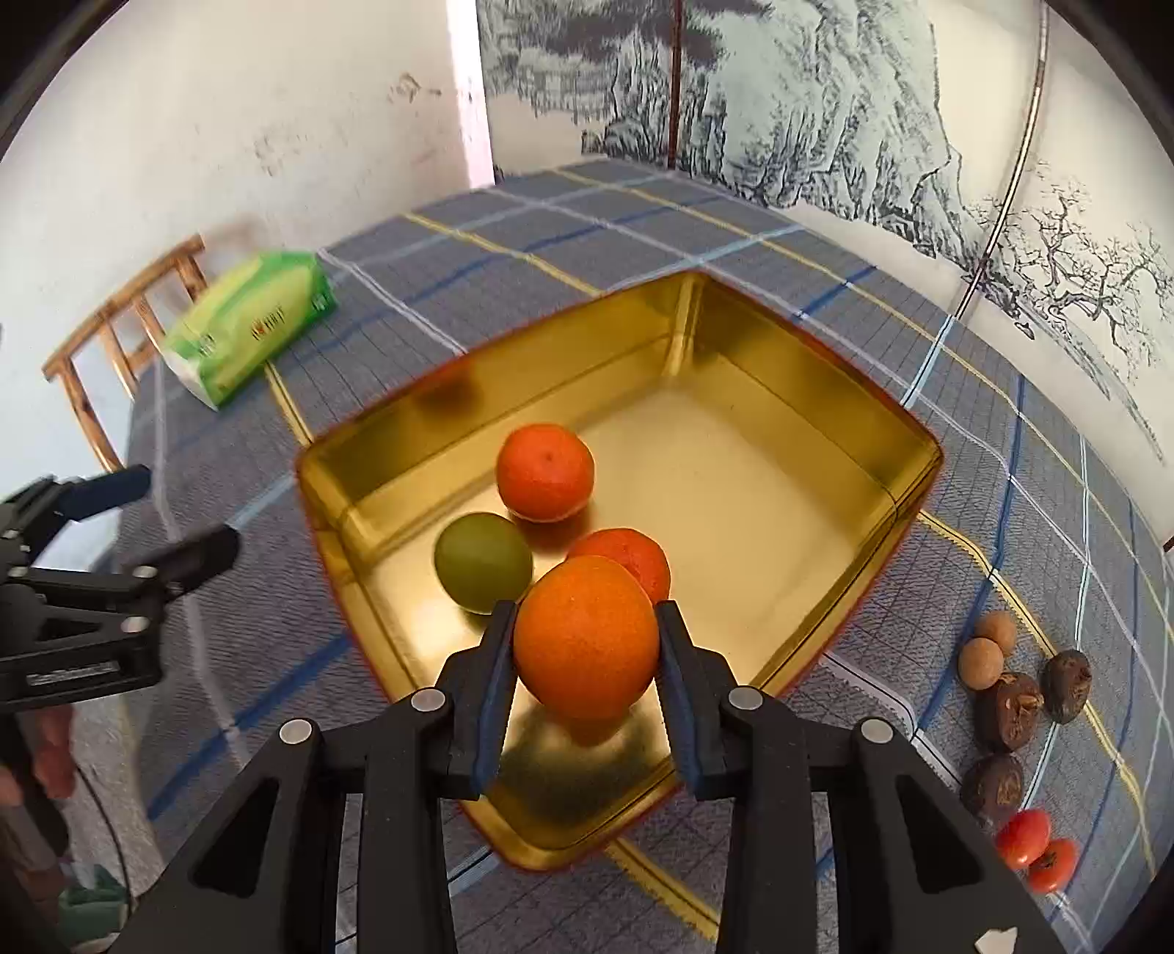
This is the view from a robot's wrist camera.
From where the picture was taken, the larger orange at [585, 635] is about 4 in away.
The Euclidean distance from the larger orange at [585, 635] to the open gold-lined tin at [771, 382] measures 8 in.
In this photo, of the open gold-lined tin at [771, 382] and the green citrus fruit at [483, 562], the more distant one is the open gold-lined tin.
